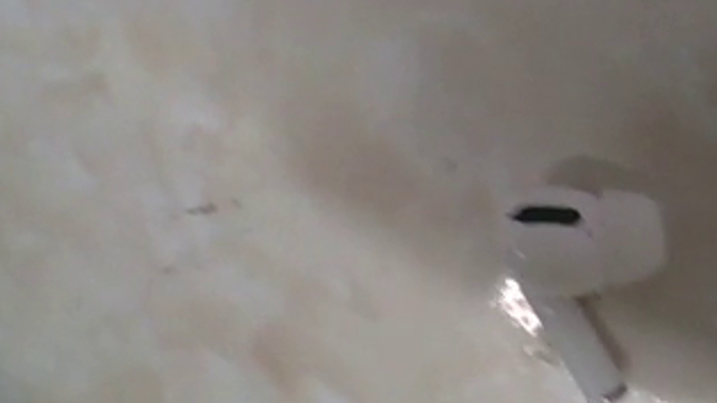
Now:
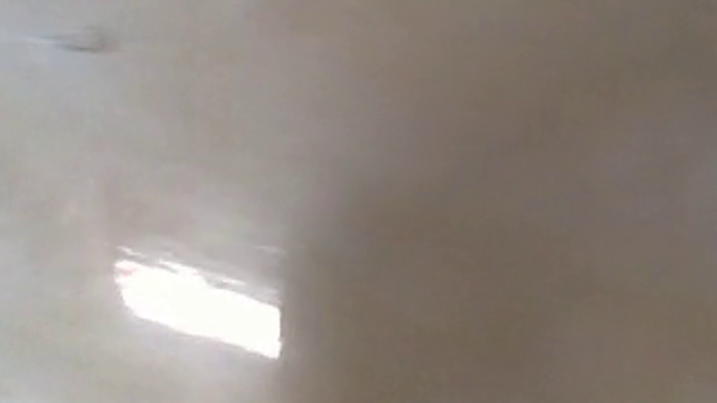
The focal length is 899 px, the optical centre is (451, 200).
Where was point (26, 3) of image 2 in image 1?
out of view
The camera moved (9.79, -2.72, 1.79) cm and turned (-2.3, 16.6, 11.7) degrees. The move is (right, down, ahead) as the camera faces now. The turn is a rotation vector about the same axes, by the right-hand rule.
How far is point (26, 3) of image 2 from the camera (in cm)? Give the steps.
Same point in image 1: out of view, so can't triangulate
Estimated depth: about 9.1 cm
